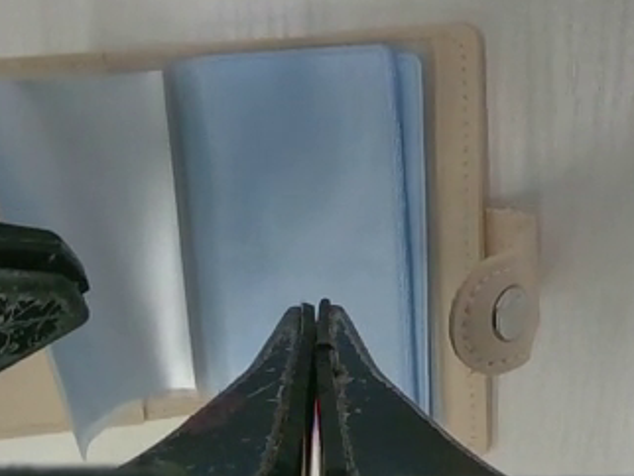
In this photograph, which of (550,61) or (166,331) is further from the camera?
(166,331)

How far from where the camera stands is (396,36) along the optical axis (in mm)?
175

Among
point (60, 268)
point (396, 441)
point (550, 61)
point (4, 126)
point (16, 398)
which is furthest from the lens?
point (16, 398)

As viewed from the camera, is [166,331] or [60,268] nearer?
[60,268]

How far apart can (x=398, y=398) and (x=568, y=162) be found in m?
0.085

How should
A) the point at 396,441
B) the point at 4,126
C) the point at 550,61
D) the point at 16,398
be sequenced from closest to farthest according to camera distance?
1. the point at 396,441
2. the point at 550,61
3. the point at 4,126
4. the point at 16,398

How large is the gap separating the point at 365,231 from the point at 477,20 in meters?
0.056

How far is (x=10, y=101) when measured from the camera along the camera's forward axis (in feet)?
0.600

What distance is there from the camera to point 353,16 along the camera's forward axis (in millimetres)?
179

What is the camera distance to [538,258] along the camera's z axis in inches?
6.70

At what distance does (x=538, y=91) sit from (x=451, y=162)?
2.4 cm

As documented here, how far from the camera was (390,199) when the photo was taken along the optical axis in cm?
18.2

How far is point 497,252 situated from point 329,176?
46 mm

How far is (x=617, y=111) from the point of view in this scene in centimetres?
15.5

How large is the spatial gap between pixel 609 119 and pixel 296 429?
10.3 cm

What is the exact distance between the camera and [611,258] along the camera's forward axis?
6.40 inches

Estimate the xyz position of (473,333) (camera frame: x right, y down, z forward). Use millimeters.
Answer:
(34, 21, 169)

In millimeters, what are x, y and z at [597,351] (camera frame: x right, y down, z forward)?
(62, 25, 169)

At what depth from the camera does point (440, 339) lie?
0.614 feet

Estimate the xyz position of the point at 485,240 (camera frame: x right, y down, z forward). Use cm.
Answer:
(3.8, 0.1, 17.5)

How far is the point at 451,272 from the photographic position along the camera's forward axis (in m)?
0.179

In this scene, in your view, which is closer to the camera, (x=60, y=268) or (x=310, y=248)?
(x=60, y=268)
